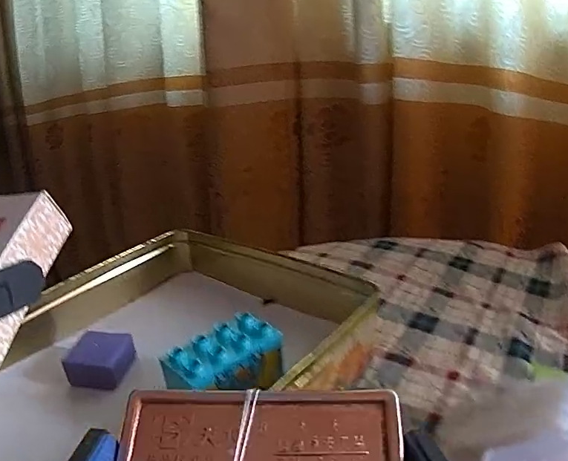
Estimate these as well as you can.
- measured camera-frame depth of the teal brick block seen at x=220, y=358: 22.7 cm
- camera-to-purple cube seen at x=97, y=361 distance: 25.8 cm
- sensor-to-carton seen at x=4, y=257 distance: 16.3 cm
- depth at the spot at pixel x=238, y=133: 76.2 cm
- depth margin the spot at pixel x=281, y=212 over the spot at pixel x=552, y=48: 27.8 cm
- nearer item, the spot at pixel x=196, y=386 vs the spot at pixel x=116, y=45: The spot at pixel x=196, y=386
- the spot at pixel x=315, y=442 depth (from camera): 10.2 cm
